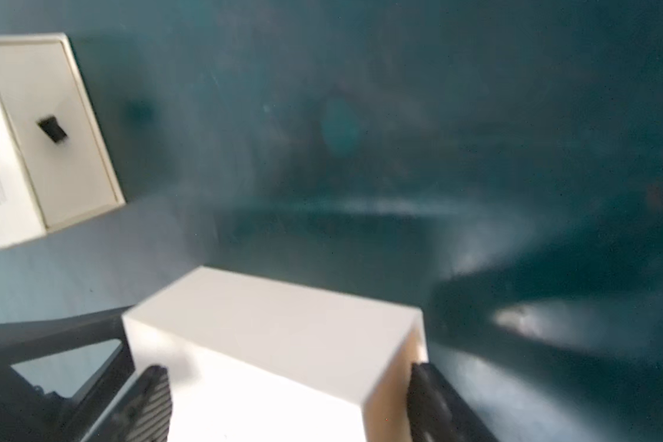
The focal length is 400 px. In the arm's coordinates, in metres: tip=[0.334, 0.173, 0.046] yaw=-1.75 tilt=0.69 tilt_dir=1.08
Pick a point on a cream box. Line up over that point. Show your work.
Cream box: at (273, 327)
Going straight down, the gripper lands at: (277, 392)
Error right in the image: about -0.010 m
Error up in the image: about 0.006 m
Image right, in the arm's axes = (cos(yaw), sin(yaw)) = (cos(-1.75), sin(-1.75)) = (-0.178, -0.984)
Image up, in the arm's axes = (-sin(yaw), cos(yaw)) = (0.984, -0.178)
Move = error right * image right + error up * image up = -0.010 * (-0.178, -0.984) + 0.006 * (0.984, -0.178) = (0.008, 0.009) m
Target = tip + move = (0.334, 0.173) + (0.008, 0.009) = (0.342, 0.182) m
Length of the move = sqrt(0.008^2 + 0.009^2) = 0.012 m
Lined up before moving (within 0.02 m)? 0.012 < 0.02, so yes
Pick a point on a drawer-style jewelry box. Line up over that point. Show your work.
Drawer-style jewelry box: at (32, 138)
Going straight down, the gripper lands at: (277, 392)
Error right in the image: about -0.139 m
Error up in the image: about 0.040 m
Image right, in the arm's axes = (cos(yaw), sin(yaw)) = (cos(-1.75), sin(-1.75)) = (-0.178, -0.984)
Image up, in the arm's axes = (-sin(yaw), cos(yaw)) = (0.984, -0.178)
Move = error right * image right + error up * image up = -0.139 * (-0.178, -0.984) + 0.040 * (0.984, -0.178) = (0.064, 0.130) m
Target = tip + move = (0.334, 0.173) + (0.064, 0.130) = (0.398, 0.303) m
Length of the move = sqrt(0.064^2 + 0.130^2) = 0.145 m
Lined up before moving (within 0.02 m)? 0.145 >= 0.02, so no
